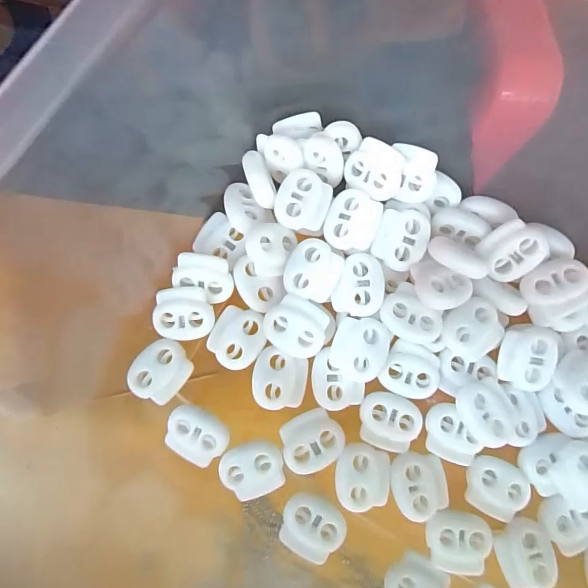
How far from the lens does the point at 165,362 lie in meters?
0.138

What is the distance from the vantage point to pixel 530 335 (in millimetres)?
135

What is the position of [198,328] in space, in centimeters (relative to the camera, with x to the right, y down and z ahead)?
(-3.4, 1.2, 13.8)

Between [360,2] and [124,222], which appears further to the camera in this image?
[124,222]

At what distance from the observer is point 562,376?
0.440ft

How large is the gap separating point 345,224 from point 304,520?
0.103 metres

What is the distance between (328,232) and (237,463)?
8.7 cm

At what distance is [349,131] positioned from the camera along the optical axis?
14.1cm

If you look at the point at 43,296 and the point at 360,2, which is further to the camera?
the point at 43,296

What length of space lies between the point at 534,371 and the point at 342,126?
4.33 inches

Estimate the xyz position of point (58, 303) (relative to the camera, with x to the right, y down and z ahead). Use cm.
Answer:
(-12.1, 0.5, 19.9)

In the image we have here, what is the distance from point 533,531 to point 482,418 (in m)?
0.044

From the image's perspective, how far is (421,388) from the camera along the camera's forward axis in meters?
0.138

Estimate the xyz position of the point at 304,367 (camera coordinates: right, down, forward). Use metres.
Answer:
(0.004, 0.026, 0.140)

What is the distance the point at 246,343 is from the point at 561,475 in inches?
4.58

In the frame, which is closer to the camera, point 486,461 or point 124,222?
point 486,461

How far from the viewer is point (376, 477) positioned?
13.2 cm

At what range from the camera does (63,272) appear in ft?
0.659

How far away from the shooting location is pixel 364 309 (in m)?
0.135

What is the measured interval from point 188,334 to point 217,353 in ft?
0.041

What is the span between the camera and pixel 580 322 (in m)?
0.138
